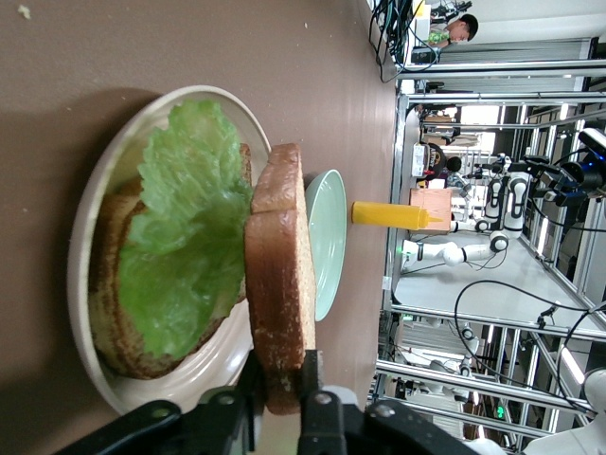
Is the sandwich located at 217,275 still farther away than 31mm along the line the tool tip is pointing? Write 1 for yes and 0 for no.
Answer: 0
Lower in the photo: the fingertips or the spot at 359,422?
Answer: The spot at 359,422 is lower in the photo.
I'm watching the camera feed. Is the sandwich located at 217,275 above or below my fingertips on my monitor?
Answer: In the picture, the sandwich located at 217,275 is above the fingertips.
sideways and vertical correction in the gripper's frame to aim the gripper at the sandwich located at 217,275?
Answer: Move the gripper 32mm to the left and 40mm up.
